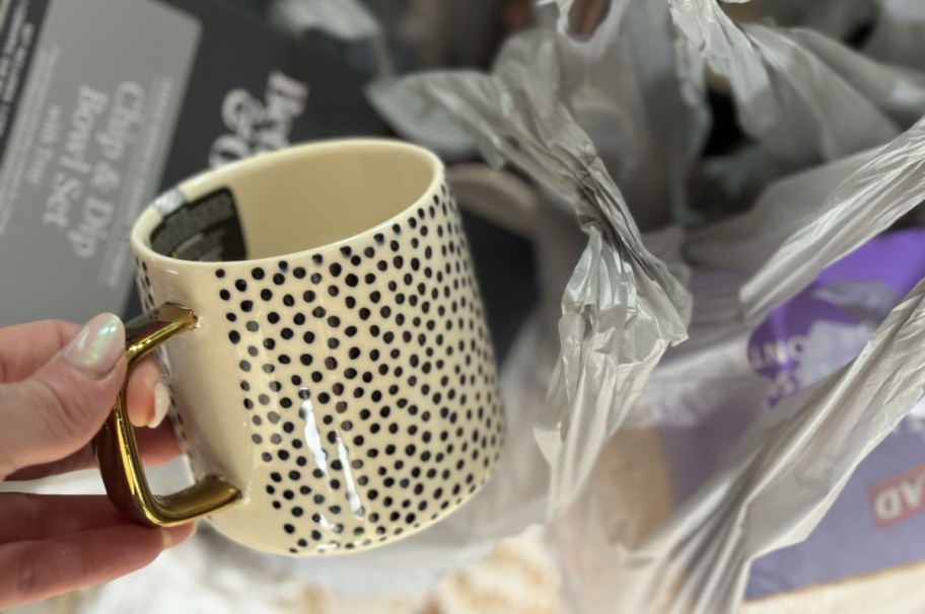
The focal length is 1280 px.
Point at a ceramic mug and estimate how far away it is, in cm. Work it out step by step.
Pixel: (313, 350)
Edges: (307, 553), (319, 143)
Apparent span = √((319 − 307)² + (553 − 143)²) = 410 px
Actual span ≈ 11.1 cm
Distance from the camera = focal length × actual span ÷ apparent span = 1280 × 11.1 ÷ 410 = 34.7 cm
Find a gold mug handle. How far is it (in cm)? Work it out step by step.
Pixel: (125, 443)
Edges: (141, 315), (161, 526)
Apparent span = √((161 − 141)² + (526 − 315)²) = 212 px
Actual span ≈ 5.5 cm
Distance from the camera = focal length × actual span ÷ apparent span = 1280 × 5.5 ÷ 212 = 33.2 cm
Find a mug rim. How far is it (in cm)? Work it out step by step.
Pixel: (270, 158)
Edges: (130, 234), (440, 161)
Apparent span = √((440 − 130)² + (234 − 161)²) = 318 px
Actual span ≈ 9.2 cm
Distance from the camera = focal length × actual span ÷ apparent span = 1280 × 9.2 ÷ 318 = 37.0 cm
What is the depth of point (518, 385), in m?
0.48
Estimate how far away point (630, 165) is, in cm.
44.6
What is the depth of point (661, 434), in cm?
40.4
